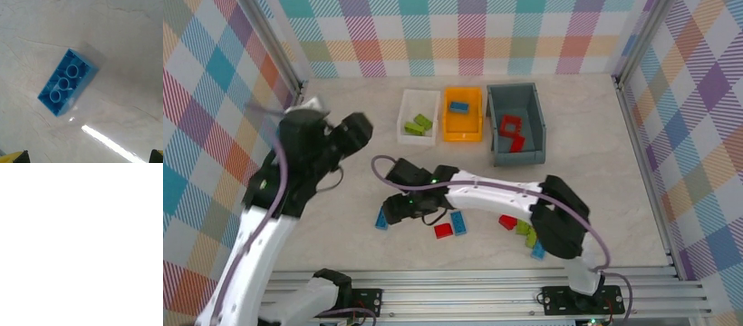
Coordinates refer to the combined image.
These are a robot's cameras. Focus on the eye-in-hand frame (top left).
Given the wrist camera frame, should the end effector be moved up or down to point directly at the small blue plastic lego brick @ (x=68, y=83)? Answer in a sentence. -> Per the wrist feed, pointing the jaws at the small blue plastic lego brick @ (x=68, y=83) needs a move up.
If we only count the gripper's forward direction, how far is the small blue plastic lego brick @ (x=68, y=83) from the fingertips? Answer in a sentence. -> The axial distance from the jaws to the small blue plastic lego brick @ (x=68, y=83) is 84 millimeters.
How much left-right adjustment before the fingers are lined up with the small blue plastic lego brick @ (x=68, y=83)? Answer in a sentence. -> To be in line with the small blue plastic lego brick @ (x=68, y=83), the fingertips should slide 20 millimeters left.
